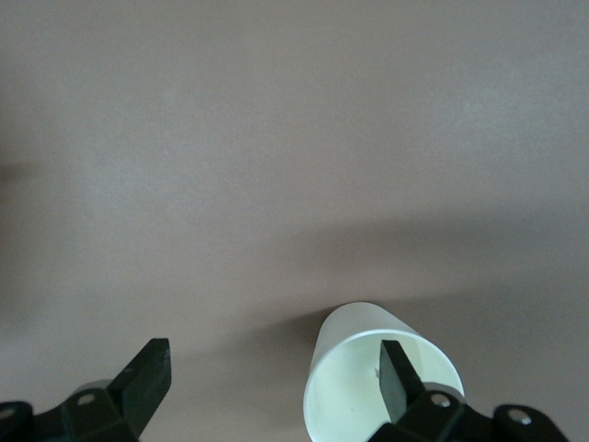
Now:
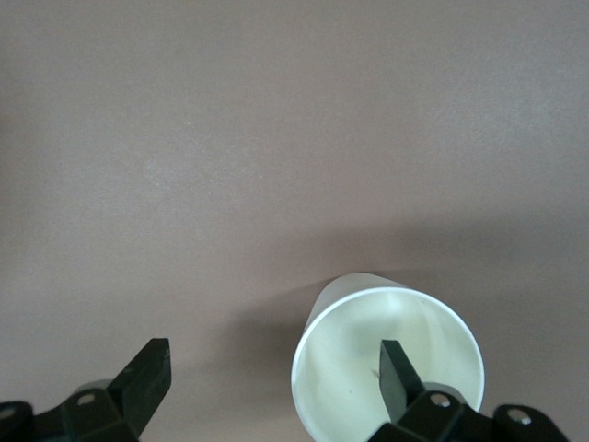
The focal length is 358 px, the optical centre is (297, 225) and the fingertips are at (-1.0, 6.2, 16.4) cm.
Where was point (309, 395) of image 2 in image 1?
[317, 414]
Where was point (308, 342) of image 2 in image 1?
[317, 365]
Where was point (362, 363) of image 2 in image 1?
[361, 375]
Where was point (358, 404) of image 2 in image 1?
[358, 420]
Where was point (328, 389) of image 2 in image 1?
[332, 408]
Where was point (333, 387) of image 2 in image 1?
[337, 405]
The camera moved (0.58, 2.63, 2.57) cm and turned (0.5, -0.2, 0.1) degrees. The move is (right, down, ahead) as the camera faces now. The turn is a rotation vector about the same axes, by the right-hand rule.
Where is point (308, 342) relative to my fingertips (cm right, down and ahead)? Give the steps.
Match in image 1: (317, 365)
Lens distortion: small
With the camera's turn undone = (317, 365) rotated by (-0.5, 0.2, -0.1) degrees = (319, 369)
Disparity in y = 369 - 342 = 27 px
Pixels from centre = 369 - 225 = 144 px
Depth = (focal length * move down - pixels from centre * move ahead) / disparity = (358 * 2.63 - 144 * 2.57) / 27 = (941.54 - 370.08) / 27 = 571.46 / 27 = 21.2 cm
Right of the camera = (x - centre x) * depth / focal length = (308 - 297) * 21.2 / 358 = 0.7 cm
Down from the camera = (y - centre y) * depth / focal length = (342 - 225) * 21.2 / 358 = 6.9 cm
Offset = (right, down, depth) - fingertips = (0.7, 6.9, 21.2) - (-1.0, 6.2, 16.4) = (1.7, 0.7, 4.8) cm
If I closed now, would that point be between the fingertips? no
